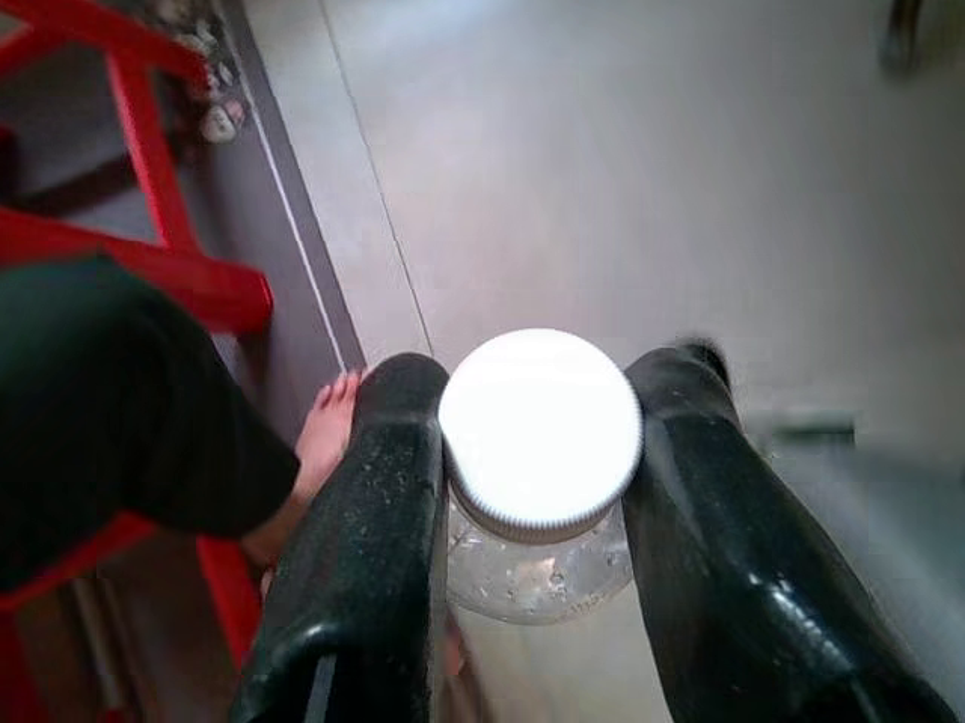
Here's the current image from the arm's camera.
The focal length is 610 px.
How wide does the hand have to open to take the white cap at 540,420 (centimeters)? I'd say 2.6 centimeters.
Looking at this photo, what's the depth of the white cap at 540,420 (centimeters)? Roughly 8.0 centimeters from the viewpoint.
